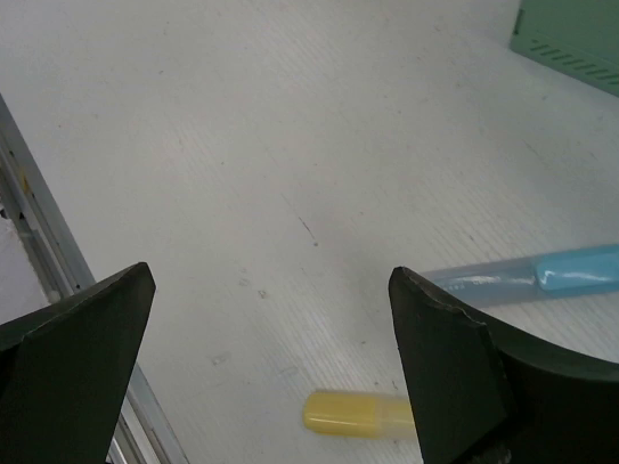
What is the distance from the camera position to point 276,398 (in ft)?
0.922

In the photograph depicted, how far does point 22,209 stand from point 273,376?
0.873 feet

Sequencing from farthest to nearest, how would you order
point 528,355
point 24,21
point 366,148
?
point 24,21, point 366,148, point 528,355

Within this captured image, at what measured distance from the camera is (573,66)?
0.815ft

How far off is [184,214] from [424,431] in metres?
0.242

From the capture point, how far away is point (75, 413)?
0.096 m

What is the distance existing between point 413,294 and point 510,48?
209 millimetres

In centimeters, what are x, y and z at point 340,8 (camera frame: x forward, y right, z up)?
(30.3, 2.1, 15.2)

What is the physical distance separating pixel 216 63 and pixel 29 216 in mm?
208

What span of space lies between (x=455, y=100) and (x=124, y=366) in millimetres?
237

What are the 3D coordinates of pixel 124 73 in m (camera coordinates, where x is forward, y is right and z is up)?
(0.349, -0.148, 0.127)

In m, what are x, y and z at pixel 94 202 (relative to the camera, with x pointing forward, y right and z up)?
(0.341, -0.169, 0.023)

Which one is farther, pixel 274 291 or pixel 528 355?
pixel 274 291

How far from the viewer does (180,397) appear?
29.9cm

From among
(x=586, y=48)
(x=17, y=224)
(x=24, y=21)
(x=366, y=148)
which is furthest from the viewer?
(x=24, y=21)

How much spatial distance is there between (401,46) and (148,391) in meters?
0.289

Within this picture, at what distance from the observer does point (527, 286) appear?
237 millimetres

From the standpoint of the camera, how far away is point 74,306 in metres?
0.102

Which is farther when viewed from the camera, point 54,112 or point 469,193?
point 54,112

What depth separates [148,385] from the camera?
30.9cm

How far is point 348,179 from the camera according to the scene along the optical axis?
286 mm

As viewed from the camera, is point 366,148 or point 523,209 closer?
point 523,209

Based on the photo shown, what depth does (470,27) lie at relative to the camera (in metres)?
0.277
